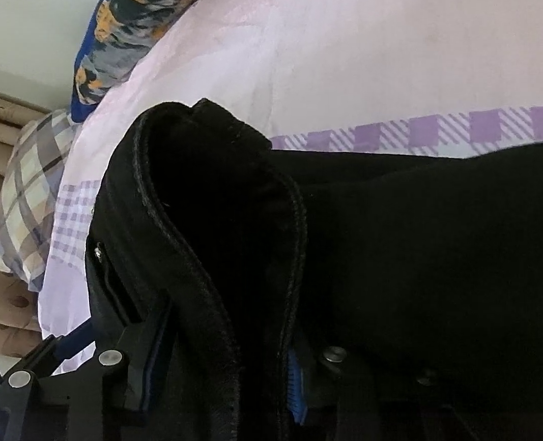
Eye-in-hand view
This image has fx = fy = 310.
point (74, 160) z-depth ... 510 mm
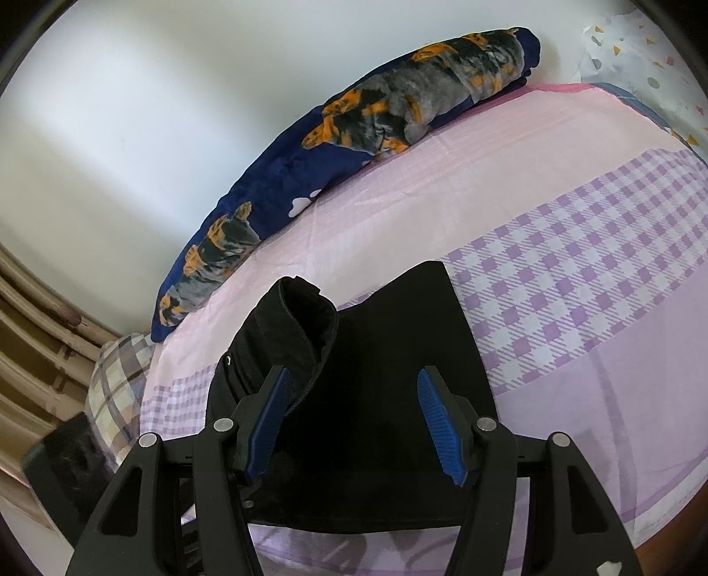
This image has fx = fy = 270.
point (222, 115) z-depth ... 402 mm
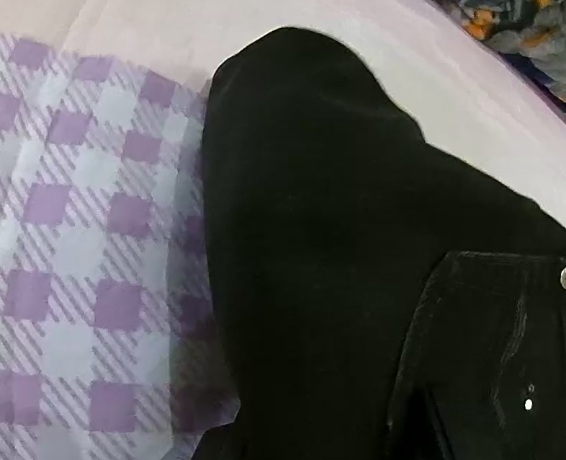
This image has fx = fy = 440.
point (444, 194) z-depth ... 137 mm
